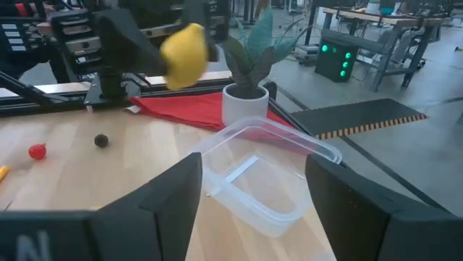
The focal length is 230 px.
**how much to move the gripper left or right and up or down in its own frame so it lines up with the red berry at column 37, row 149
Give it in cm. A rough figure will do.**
left 34 cm / down 12 cm

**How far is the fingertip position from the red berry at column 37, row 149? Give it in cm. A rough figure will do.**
about 45 cm

